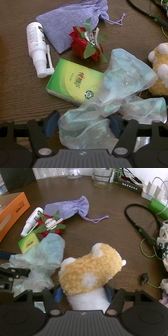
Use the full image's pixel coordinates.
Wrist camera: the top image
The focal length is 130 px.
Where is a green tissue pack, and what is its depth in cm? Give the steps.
Pixel: (75, 83)
Endpoints: (66, 101), (81, 65)
Span in the image = sqrt((81 - 66)**2 + (101 - 65)**2) = 39 px
Real span ~ 5.1 cm
Distance from the camera = focal length * real span / span in the image = 130 * 5.1 / 39 = 17.0 cm
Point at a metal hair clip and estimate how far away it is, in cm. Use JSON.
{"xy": [92, 37], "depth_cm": 18.1}
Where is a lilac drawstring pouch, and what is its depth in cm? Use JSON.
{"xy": [74, 21], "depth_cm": 20.0}
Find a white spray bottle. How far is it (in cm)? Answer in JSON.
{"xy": [37, 47], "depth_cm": 17.3}
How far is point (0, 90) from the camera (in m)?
0.170
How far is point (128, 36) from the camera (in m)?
0.237
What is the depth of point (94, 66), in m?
0.202
